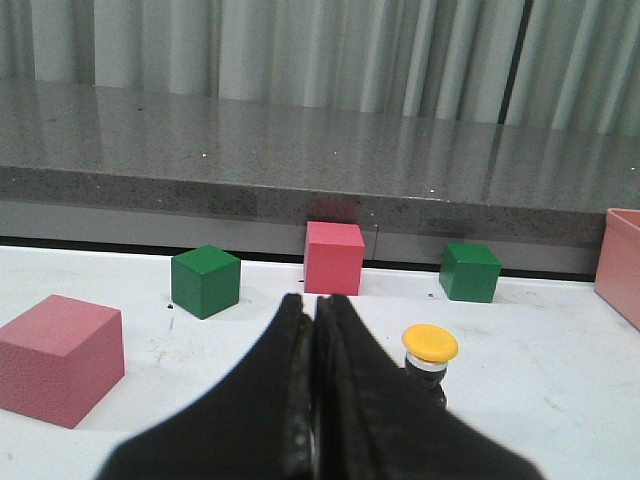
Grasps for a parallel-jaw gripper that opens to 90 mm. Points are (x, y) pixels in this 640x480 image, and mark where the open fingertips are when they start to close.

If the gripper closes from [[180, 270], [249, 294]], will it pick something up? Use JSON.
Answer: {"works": true}

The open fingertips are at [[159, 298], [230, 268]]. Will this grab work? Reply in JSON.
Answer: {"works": true}

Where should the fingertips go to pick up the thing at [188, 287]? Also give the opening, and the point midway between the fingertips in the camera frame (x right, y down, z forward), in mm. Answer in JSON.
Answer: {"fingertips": [[159, 293], [250, 282]], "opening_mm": 88, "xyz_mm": [-111, 68, 480]}

